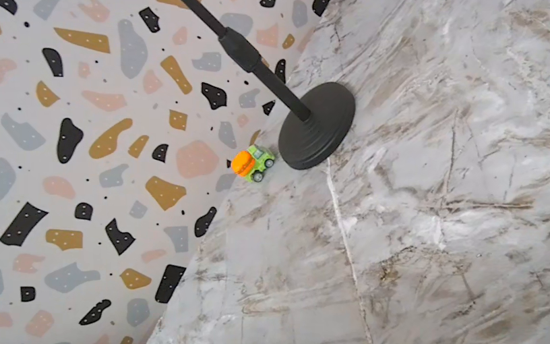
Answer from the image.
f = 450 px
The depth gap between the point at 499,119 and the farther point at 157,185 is 0.313 m.
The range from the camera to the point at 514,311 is 0.291 m.
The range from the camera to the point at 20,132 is 0.624 m.
